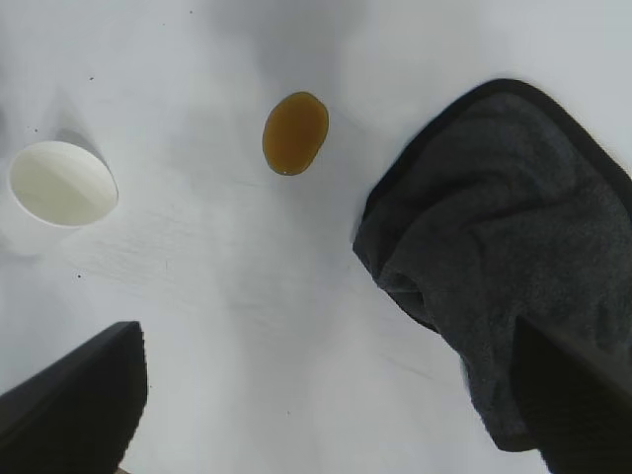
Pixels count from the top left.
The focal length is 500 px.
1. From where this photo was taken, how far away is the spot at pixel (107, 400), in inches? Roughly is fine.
The camera is 4 inches from the spot at pixel (107, 400).
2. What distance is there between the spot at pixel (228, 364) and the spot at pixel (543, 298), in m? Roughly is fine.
Around 0.21 meters, point to point.
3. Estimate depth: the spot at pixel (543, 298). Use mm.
About 256 millimeters.
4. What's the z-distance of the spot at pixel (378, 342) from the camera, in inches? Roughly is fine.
Around 12 inches.
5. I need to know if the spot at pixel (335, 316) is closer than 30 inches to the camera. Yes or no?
Yes.
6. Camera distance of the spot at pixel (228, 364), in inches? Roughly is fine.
14 inches, roughly.
